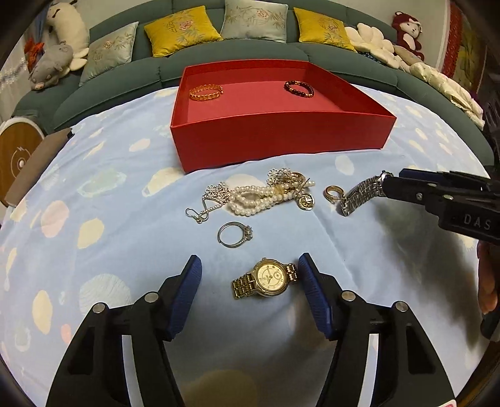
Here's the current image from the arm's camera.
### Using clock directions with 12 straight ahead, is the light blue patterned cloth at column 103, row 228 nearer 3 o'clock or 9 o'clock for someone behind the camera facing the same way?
9 o'clock.

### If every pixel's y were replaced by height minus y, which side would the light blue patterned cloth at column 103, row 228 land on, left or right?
Left.

